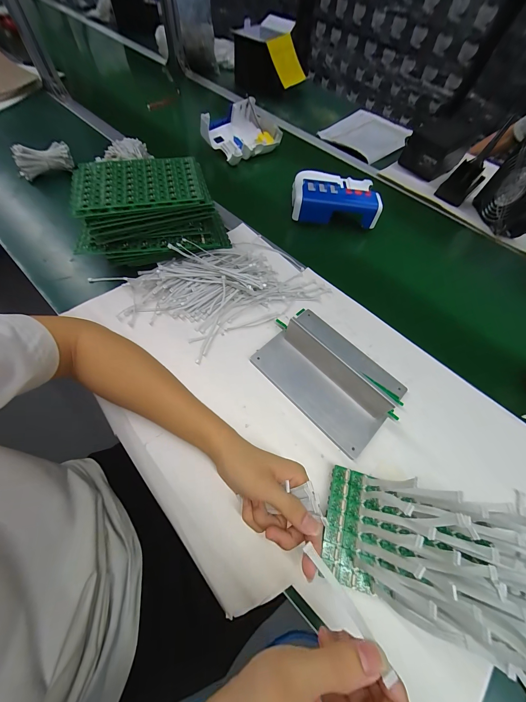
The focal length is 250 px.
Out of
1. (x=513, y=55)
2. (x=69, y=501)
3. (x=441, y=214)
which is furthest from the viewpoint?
(x=513, y=55)

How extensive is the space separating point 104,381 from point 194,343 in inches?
5.36

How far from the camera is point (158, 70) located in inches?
45.59

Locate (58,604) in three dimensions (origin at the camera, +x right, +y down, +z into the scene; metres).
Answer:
(-0.223, 0.276, 0.270)

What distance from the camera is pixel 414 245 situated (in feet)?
2.40

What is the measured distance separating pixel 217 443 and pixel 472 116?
2095 millimetres

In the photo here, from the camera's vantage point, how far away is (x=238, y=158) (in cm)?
64.9

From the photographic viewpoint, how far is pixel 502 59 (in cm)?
119.5

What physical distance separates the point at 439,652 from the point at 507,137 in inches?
60.49

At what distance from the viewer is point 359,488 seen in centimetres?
30.2

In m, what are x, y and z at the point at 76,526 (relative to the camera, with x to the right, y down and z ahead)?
(-0.243, 0.229, 0.323)

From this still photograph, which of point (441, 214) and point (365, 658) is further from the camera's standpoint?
point (441, 214)

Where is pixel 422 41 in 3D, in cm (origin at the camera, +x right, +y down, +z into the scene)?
(81.0, -157.2, 126.1)

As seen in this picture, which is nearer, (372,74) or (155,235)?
(155,235)

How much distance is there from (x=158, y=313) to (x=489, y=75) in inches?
80.13

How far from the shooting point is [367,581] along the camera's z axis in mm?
260

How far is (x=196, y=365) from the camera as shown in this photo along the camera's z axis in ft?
1.25

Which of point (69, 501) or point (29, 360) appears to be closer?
point (29, 360)

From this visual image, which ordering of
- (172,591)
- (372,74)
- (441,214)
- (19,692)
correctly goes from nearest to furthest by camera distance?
(19,692)
(172,591)
(441,214)
(372,74)

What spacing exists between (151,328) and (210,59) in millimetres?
1184

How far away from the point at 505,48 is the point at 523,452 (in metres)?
1.93

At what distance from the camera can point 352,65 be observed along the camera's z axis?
148.0cm

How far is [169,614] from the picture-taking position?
47.6 cm
